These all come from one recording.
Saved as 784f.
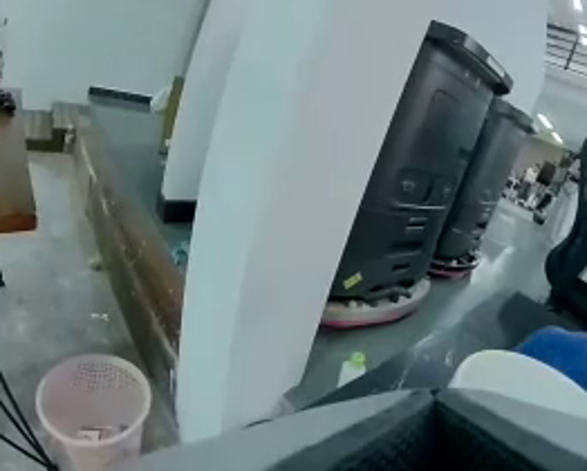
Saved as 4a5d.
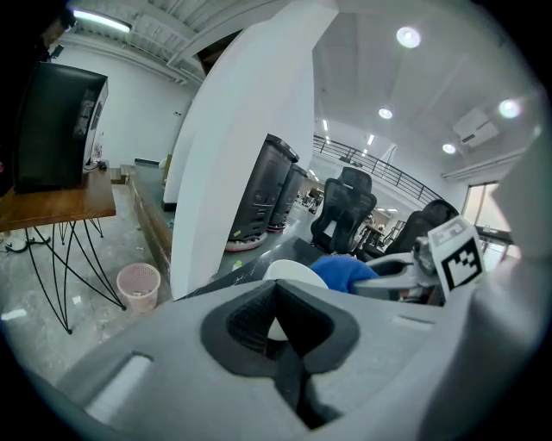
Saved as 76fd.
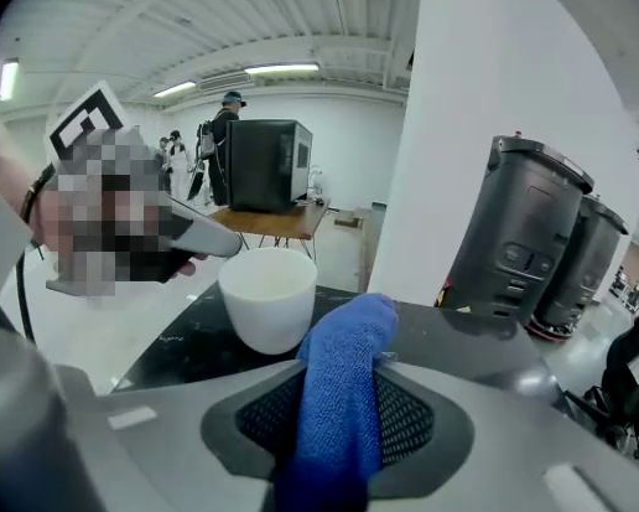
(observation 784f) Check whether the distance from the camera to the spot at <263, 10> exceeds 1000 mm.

nope

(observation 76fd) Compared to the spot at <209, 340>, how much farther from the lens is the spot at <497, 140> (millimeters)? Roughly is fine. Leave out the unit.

368

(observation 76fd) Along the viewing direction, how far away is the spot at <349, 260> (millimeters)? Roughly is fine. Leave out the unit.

2267

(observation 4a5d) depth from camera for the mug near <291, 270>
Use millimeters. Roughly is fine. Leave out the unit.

141

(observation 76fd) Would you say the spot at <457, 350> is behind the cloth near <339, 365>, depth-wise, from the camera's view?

yep

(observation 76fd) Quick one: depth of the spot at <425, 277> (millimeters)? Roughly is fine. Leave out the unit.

584

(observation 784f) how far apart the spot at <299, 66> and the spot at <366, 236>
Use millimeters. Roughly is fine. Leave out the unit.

652

